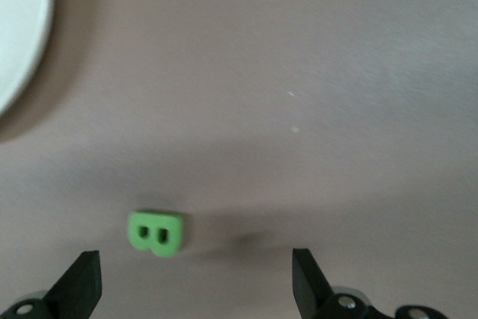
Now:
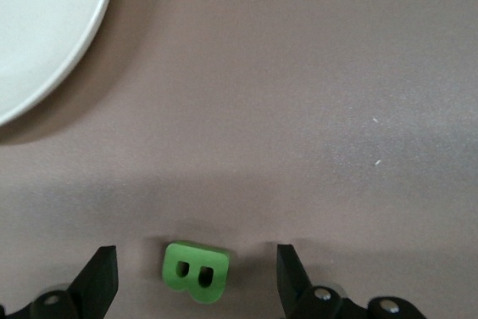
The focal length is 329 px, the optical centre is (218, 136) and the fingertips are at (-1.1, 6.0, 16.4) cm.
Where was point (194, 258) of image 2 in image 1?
[151, 222]
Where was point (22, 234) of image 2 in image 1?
[13, 219]
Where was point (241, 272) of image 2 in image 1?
[201, 231]
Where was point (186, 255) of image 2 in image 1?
[145, 221]
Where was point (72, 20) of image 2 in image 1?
[23, 28]
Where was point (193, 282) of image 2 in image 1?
[153, 242]
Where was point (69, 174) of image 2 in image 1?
[44, 165]
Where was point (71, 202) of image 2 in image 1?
[49, 188]
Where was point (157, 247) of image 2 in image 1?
[123, 216]
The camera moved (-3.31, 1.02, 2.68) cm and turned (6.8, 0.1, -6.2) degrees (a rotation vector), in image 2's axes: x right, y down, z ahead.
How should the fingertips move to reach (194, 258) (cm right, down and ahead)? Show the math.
In image 1: (151, 222)
Lens distortion: small
Corrected for the turn = (151, 222) rotated by (-6.8, -0.1, 6.2) degrees = (136, 257)
Parallax in x = 136 - 194 = -58 px
Pixels from centre = 136 - 218 = -82 px
Depth = (focal length * move right - pixels from centre * move ahead) / parallax = (329 * (-3.31) - (-82) * 2.68) / (-58) = (-1088.99 - (-219.76)) / (-58) = -869.23 / (-58) = 15.0 cm
Right of the camera = (x - centre x) * depth / focal length = (194 - 218) * 15.0 / 329 = -1.1 cm
Down from the camera = (y - centre y) * depth / focal length = (258 - 136) * 15.0 / 329 = 5.6 cm
Offset = (right, down, depth) - fingertips = (-1.1, 5.6, 15.0) - (-1.1, 6.0, 16.4) = (0.0, -0.4, -1.4) cm
Would the fingertips close on that exact spot? yes
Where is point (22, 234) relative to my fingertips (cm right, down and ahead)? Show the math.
In image 1: (13, 219)
Lens distortion: small
Corrected for the turn = (13, 219) rotated by (-6.8, -0.1, 6.2) degrees = (-5, 238)
Parallax in x = -5 - 22 = -27 px
Pixels from centre = -5 - 218 = -223 px
Depth = (focal length * move right - pixels from centre * move ahead) / parallax = (329 * (-3.31) - (-223) * 2.68) / (-27) = (-1088.99 - (-597.64)) / (-27) = -491.35 / (-27) = 18.2 cm
Right of the camera: about -11.0 cm
Down from the camera: about 5.5 cm
Offset = (right, down, depth) - fingertips = (-11.0, 5.5, 18.2) - (-1.1, 6.0, 16.4) = (-9.9, -0.5, 1.8) cm
Would the fingertips close on that exact spot? no
